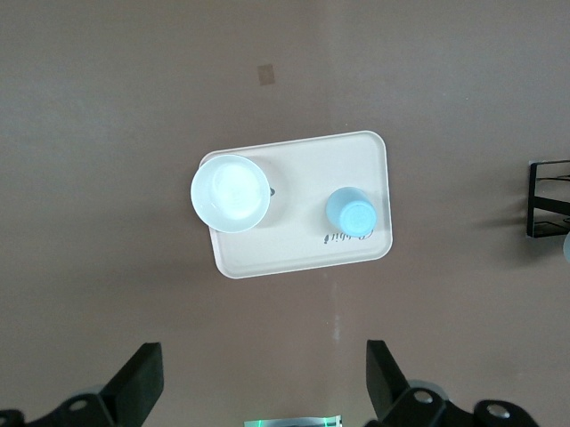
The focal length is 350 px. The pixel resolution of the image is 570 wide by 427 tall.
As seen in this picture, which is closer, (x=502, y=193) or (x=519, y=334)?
(x=502, y=193)

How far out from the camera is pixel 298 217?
0.590 metres

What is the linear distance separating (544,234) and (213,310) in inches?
23.60

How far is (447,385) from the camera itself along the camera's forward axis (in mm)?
669

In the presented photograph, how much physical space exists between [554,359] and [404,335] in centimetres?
30.2

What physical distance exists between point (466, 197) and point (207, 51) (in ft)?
1.605

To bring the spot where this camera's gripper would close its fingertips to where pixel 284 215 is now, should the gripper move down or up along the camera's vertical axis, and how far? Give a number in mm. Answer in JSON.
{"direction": "up", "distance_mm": 65}

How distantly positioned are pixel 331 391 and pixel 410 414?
63.8cm

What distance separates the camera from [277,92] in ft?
1.791

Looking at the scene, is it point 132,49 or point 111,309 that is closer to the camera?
point 132,49

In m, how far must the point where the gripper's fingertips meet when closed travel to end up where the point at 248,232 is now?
0.434

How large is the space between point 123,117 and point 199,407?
1.804ft

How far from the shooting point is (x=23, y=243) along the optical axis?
1.924 feet

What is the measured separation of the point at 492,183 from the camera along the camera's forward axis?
587 millimetres

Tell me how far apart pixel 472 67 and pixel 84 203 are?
2.205 feet

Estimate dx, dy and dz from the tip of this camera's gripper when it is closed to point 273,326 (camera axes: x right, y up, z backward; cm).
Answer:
(-1.5, -13.9, -46.9)

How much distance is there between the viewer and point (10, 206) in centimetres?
57.2

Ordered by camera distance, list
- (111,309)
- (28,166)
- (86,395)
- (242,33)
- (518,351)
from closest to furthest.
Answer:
1. (86,395)
2. (242,33)
3. (28,166)
4. (111,309)
5. (518,351)

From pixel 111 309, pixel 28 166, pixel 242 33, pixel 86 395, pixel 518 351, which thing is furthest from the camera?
pixel 518 351

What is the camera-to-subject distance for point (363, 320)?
2.083ft

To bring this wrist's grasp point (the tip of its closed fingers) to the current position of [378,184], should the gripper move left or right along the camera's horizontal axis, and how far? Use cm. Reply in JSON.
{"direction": "right", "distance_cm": 16.2}

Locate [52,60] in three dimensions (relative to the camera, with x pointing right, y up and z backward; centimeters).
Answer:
(-36.2, 24.3, -52.7)

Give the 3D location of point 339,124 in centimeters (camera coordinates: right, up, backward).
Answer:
(8.4, 15.0, -55.9)

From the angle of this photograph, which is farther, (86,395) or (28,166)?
(28,166)

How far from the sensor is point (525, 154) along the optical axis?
0.577 meters

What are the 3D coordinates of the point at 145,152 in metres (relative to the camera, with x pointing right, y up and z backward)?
(-0.232, 0.106, -0.560)

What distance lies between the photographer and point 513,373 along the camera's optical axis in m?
0.667
